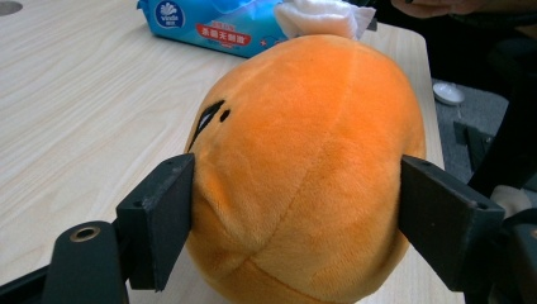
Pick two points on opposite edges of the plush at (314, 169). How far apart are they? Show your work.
Real size ≈ 5.9 cm
Edges: (195, 169), (399, 169)
Size in pixels = 399 - 195 = 204 px
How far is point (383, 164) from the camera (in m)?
0.074
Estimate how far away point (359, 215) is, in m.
0.068
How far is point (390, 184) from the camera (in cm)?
7.6
